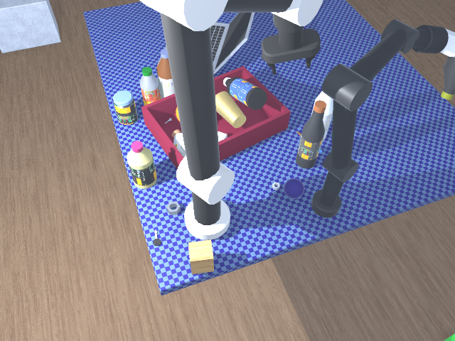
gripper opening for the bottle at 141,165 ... 2.6 inches
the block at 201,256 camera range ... 37.4 inches
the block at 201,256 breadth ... 2.1 inches
